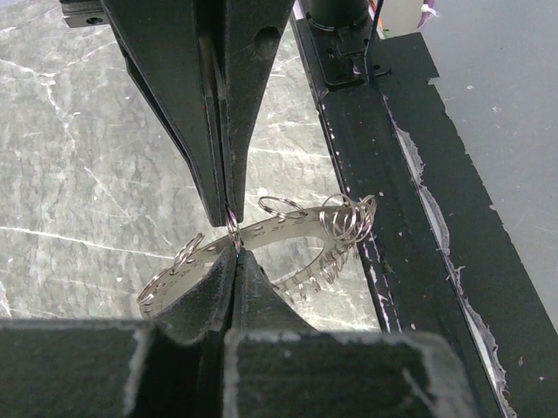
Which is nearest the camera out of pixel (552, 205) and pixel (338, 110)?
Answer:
Pixel (552, 205).
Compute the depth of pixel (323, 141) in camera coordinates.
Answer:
~38.4 cm.
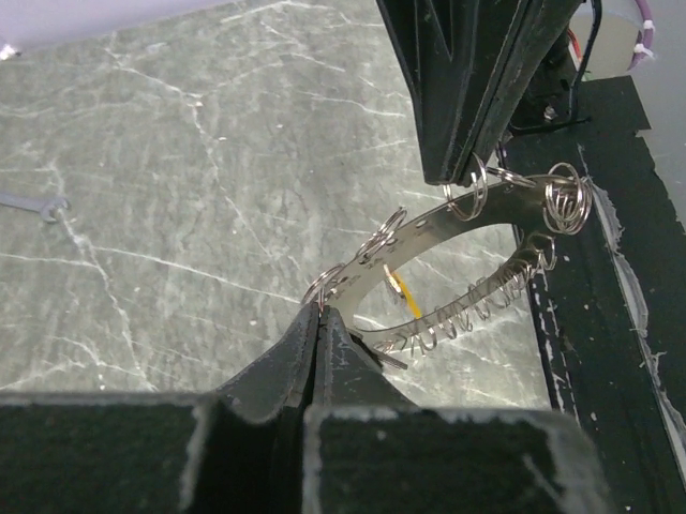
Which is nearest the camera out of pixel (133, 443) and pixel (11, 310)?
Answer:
Pixel (133, 443).
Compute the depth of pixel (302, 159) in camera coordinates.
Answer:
~47.1 cm.
